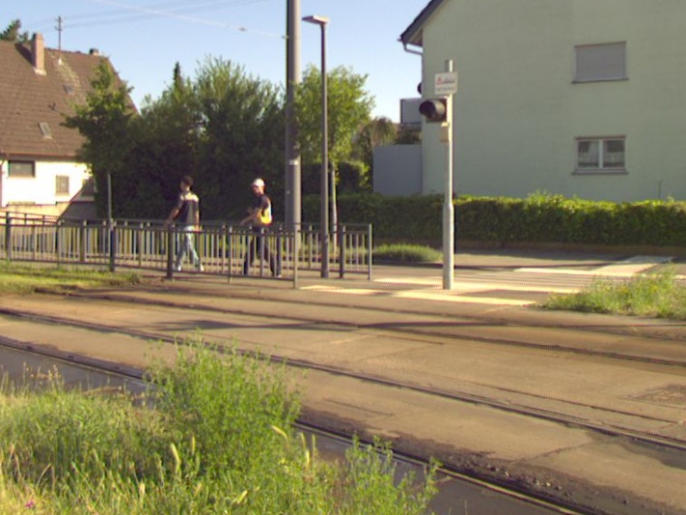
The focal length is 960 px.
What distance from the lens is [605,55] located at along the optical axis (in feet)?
97.6

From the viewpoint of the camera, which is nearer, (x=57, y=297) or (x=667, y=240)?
(x=57, y=297)

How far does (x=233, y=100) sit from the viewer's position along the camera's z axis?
3094 cm

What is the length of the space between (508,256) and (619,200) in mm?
6565

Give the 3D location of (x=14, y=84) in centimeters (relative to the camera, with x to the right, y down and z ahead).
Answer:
(-1779, -909, 5028)

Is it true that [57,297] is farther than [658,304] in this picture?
Yes

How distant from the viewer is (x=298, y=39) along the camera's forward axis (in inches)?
1006

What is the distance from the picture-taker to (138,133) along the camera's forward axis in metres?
29.6

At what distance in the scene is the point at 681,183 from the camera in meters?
28.8

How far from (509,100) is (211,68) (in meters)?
10.1

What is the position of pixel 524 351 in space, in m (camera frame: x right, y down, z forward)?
(1.70, 0.85, 9.43)

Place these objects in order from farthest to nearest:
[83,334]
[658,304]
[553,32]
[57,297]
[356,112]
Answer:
[553,32] > [356,112] > [57,297] > [658,304] > [83,334]

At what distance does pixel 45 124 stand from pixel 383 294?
39.7m

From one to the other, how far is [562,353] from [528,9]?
927 inches

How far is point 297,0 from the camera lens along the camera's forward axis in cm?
2554

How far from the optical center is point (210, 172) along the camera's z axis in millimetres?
31822

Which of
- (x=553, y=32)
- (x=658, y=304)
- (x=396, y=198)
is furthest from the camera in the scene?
(x=553, y=32)

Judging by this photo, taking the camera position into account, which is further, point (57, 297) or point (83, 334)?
point (57, 297)

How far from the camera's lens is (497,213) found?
2597cm

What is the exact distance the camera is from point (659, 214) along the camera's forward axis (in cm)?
2367

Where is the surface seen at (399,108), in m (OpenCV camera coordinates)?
(1.94, -5.04, 33.60)

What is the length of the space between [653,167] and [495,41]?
628 centimetres

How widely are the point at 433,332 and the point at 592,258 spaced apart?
47.6ft
